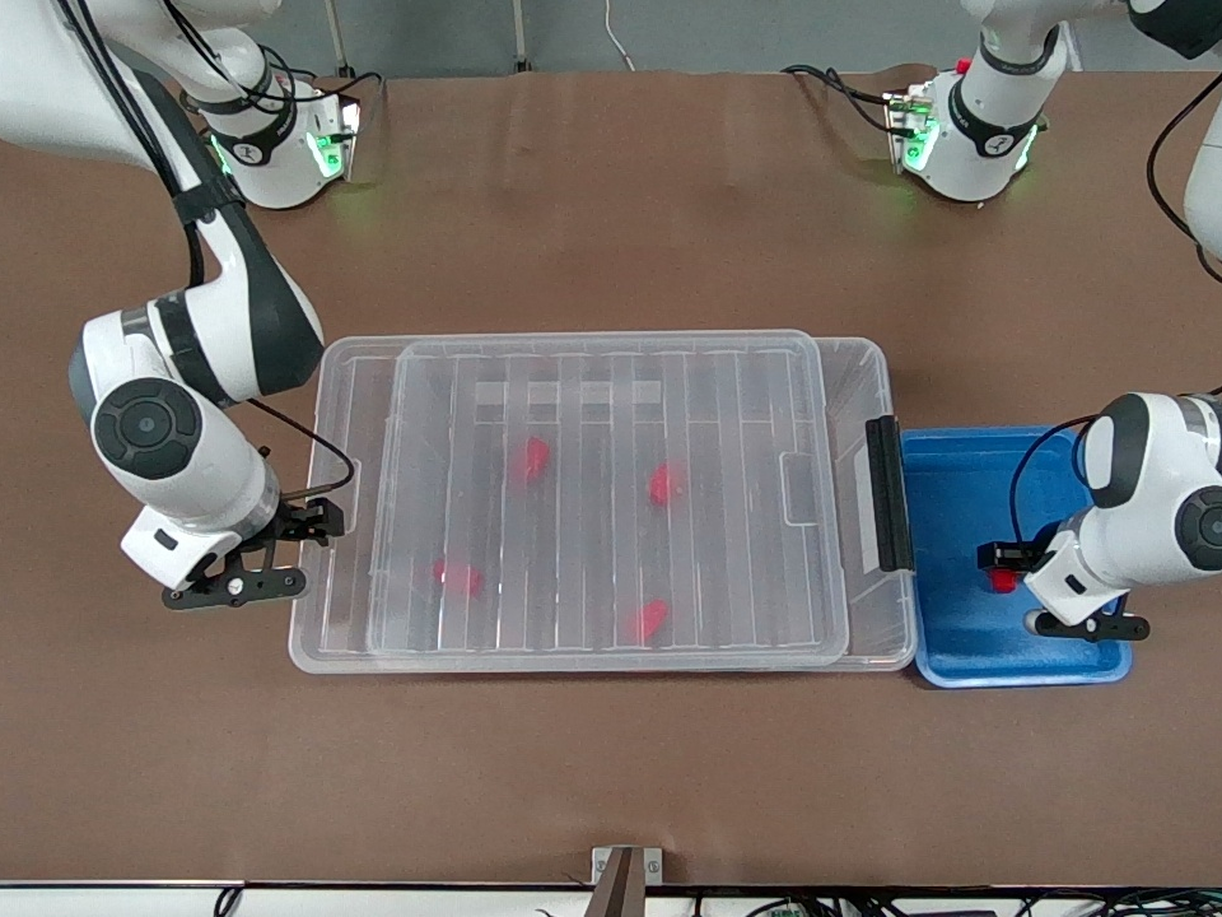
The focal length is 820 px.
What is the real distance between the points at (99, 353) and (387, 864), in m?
0.679
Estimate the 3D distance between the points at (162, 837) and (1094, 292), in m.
1.464
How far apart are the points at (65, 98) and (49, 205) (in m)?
0.897
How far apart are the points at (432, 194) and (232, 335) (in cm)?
75.2
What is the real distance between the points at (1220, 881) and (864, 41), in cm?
233.1
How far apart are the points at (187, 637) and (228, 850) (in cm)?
26.9
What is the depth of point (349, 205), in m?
1.304
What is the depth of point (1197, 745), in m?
1.005
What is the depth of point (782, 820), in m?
0.984
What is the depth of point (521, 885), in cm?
96.7
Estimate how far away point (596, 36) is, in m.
2.502
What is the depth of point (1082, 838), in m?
0.972
